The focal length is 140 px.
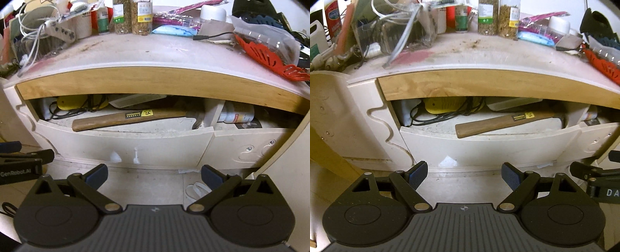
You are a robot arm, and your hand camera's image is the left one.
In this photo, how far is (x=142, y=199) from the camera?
40.1cm

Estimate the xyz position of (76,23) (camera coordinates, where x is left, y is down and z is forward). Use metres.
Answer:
(0.234, -0.323, 0.298)

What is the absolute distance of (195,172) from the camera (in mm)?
454

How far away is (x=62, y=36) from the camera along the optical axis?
0.835 feet

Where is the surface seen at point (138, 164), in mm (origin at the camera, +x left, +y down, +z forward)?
(44, 95, 400)

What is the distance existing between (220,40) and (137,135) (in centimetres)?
32.4

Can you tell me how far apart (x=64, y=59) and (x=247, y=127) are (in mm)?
470

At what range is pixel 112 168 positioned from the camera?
1.530 feet

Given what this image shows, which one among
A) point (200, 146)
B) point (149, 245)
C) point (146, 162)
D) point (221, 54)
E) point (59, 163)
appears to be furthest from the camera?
point (59, 163)

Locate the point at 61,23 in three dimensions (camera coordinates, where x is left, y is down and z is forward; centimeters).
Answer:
(23.0, -26.9, 22.6)

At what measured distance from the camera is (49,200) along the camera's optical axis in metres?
0.050

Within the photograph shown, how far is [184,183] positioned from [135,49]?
0.396m

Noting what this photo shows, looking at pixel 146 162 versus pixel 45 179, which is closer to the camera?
pixel 45 179

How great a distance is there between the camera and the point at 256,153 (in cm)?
31.9

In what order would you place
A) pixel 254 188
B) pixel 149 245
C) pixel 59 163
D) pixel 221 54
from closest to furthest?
pixel 149 245, pixel 254 188, pixel 221 54, pixel 59 163

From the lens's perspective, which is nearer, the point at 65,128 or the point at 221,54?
the point at 221,54

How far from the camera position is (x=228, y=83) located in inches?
7.65

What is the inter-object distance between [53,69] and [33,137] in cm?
28.6

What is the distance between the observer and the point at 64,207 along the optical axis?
0.158ft

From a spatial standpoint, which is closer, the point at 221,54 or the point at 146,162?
the point at 221,54

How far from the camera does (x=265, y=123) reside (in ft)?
1.114

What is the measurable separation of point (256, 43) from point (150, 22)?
27.0 cm

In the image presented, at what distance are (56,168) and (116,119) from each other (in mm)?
363
